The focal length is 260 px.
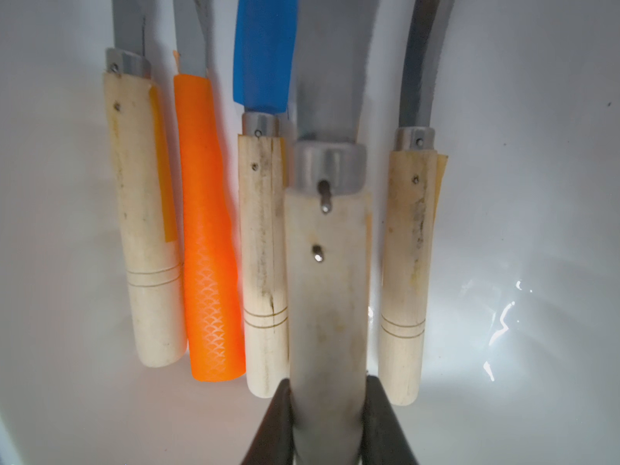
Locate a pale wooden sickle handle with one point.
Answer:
(326, 282)

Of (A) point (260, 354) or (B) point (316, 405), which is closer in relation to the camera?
(B) point (316, 405)

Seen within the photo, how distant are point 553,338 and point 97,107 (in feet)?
0.770

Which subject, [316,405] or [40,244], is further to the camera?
[40,244]

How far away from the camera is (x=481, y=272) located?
0.462 feet

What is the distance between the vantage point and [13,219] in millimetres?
86

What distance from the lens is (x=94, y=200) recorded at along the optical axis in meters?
0.110

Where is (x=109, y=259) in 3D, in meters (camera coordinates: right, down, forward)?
(-0.091, 0.012, 0.117)

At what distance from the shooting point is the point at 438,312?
5.83 inches

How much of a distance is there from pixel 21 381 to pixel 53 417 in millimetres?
20

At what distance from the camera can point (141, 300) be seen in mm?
126

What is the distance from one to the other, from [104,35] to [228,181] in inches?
2.83

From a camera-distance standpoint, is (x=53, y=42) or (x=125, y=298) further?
(x=125, y=298)

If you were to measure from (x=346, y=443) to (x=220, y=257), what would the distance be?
0.095m

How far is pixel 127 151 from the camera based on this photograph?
0.363 feet

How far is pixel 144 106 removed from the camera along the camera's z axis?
0.360 feet

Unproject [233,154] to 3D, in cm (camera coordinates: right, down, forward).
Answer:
(-3.7, -3.5, 12.7)

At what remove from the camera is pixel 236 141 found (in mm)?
126
